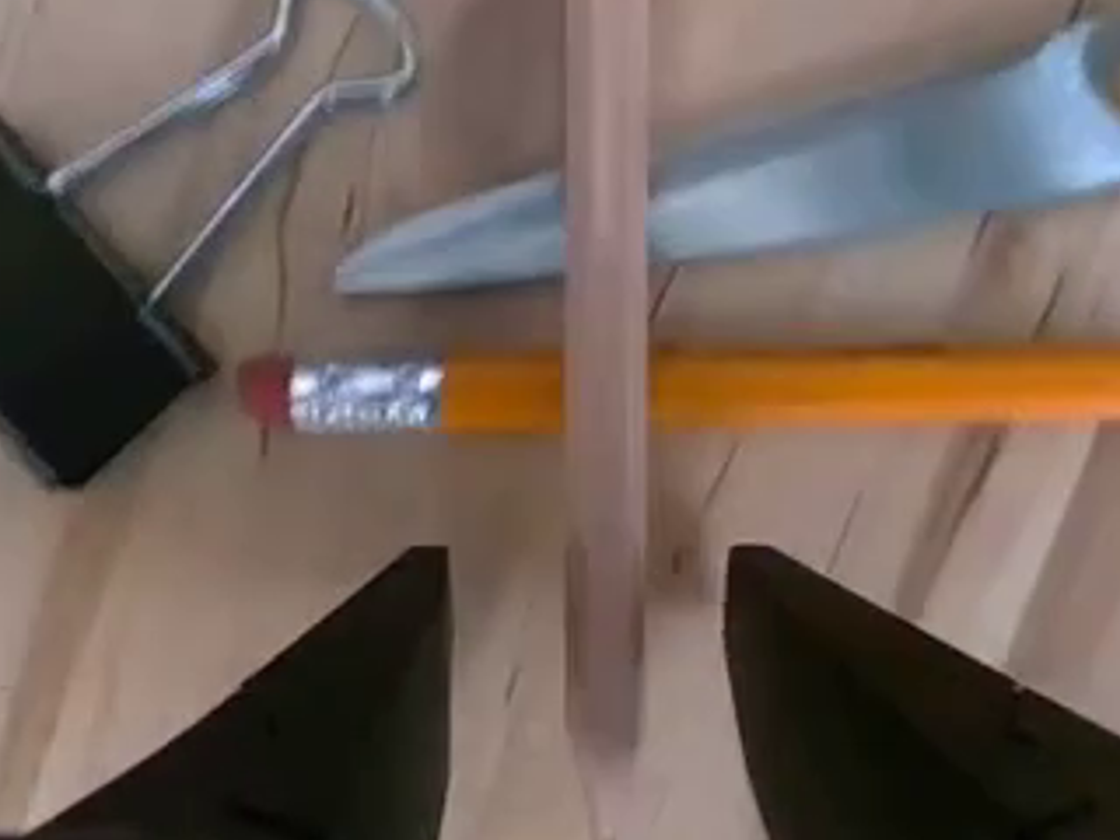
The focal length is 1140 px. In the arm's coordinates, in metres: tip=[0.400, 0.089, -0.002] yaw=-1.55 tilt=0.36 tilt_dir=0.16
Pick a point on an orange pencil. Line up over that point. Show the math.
Orange pencil: pixel (936, 390)
Where the gripper would land: (606, 586)
Error right in the picture ≈ 0.030 m
Error up in the picture ≈ 0.019 m
Picture right, in the arm's axes = (cos(yaw), sin(yaw)) = (cos(-1.55), sin(-1.55)) = (0.021, -1.000)
Picture up, in the arm's axes = (-sin(yaw), cos(yaw)) = (1.000, 0.021)
Move = error right × picture right + error up × picture up = 0.030 × (0.021, -1.000) + 0.019 × (1.000, 0.021) = (0.020, -0.030) m
Goal = tip + move = (0.400, 0.089) + (0.020, -0.030) = (0.420, 0.059) m
Distance to move = √(0.020² + (-0.030)²) = 0.036 m
Lined up before the move (within 0.02 m)? 0.036 ≥ 0.02, so no
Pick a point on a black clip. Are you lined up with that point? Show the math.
Black clip: pixel (22, 288)
Where the gripper would land: (606, 586)
Error right in the picture ≈ -0.055 m
Error up in the picture ≈ 0.028 m
Picture right, in the arm's axes = (cos(yaw), sin(yaw)) = (cos(-1.55), sin(-1.55)) = (0.021, -1.000)
Picture up, in the arm's axes = (-sin(yaw), cos(yaw)) = (1.000, 0.021)
Move = error right × picture right + error up × picture up = -0.055 × (0.021, -1.000) + 0.028 × (1.000, 0.021) = (0.027, 0.056) m
Goal = tip + move = (0.400, 0.089) + (0.027, 0.056) = (0.427, 0.145) m
Distance to move = √(0.027² + 0.056²) = 0.062 m
Lined up (within 0.02 m)? 0.062 ≥ 0.02, so no
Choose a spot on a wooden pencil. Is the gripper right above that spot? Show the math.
Wooden pencil: pixel (607, 218)
Where the gripper would land: (606, 586)
Error right in the picture ≈ 0.000 m
Error up in the picture ≈ 0.035 m
Picture right, in the arm's axes = (cos(yaw), sin(yaw)) = (cos(-1.55), sin(-1.55)) = (0.021, -1.000)
Picture up, in the arm's axes = (-sin(yaw), cos(yaw)) = (1.000, 0.021)
Move = error right × picture right + error up × picture up = 0.000 × (0.021, -1.000) + 0.035 × (1.000, 0.021) = (0.035, 0.001) m
Goal = tip + move = (0.400, 0.089) + (0.035, 0.001) = (0.435, 0.090) m
Distance to move = √(0.035² + 0.001²) = 0.035 m
Lined up (within 0.02 m)? 0.035 ≥ 0.02, so no
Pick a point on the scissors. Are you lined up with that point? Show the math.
Scissors: pixel (936, 131)
Where the gripper would land: (606, 586)
Error right in the picture ≈ 0.031 m
Error up in the picture ≈ 0.043 m
Picture right, in the arm's axes = (cos(yaw), sin(yaw)) = (cos(-1.55), sin(-1.55)) = (0.021, -1.000)
Picture up, in the arm's axes = (-sin(yaw), cos(yaw)) = (1.000, 0.021)
Move = error right × picture right + error up × picture up = 0.031 × (0.021, -1.000) + 0.043 × (1.000, 0.021) = (0.044, -0.030) m
Goal = tip + move = (0.400, 0.089) + (0.044, -0.030) = (0.444, 0.059) m
Distance to move = √(0.044² + (-0.030)²) = 0.053 m
Lined up (within 0.02 m)? 0.053 ≥ 0.02, so no
